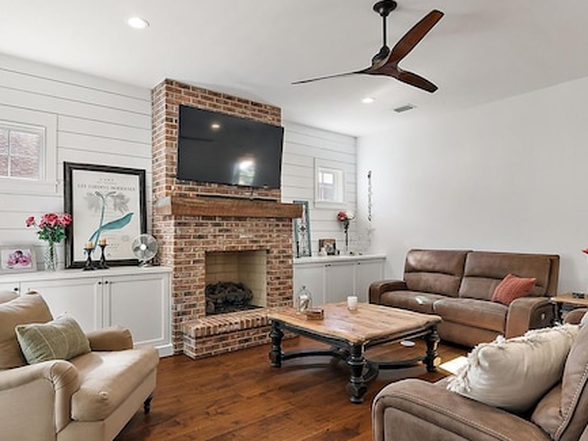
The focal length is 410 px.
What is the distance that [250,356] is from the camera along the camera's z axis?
395 cm

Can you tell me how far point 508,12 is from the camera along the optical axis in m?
2.93

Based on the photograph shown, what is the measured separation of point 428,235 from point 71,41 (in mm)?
4535

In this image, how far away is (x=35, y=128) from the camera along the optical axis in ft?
12.2

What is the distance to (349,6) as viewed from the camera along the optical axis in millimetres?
2843

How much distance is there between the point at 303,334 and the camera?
3.28 meters

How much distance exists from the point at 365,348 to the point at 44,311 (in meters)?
2.16

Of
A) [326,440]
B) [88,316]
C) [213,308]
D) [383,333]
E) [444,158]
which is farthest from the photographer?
[444,158]

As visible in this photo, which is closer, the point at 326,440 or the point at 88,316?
the point at 326,440

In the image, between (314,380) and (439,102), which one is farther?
(439,102)

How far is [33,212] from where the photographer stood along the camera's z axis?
369 cm

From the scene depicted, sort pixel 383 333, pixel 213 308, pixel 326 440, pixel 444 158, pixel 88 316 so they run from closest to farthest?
pixel 326 440, pixel 383 333, pixel 88 316, pixel 213 308, pixel 444 158

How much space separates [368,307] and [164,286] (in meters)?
1.97

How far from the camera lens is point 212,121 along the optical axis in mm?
4401

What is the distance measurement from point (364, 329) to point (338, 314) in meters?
0.53

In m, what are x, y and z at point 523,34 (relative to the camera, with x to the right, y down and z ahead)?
(1.78, -1.44, 3.24)

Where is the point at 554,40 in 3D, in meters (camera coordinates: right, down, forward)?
(2.09, -1.44, 3.35)

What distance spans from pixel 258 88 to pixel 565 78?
309 centimetres

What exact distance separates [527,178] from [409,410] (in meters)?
3.95

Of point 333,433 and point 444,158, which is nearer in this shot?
point 333,433

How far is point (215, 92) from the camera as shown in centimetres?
447

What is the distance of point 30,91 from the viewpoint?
12.1 ft

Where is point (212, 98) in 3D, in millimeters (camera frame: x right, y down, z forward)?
(-870, -1303, 4458)
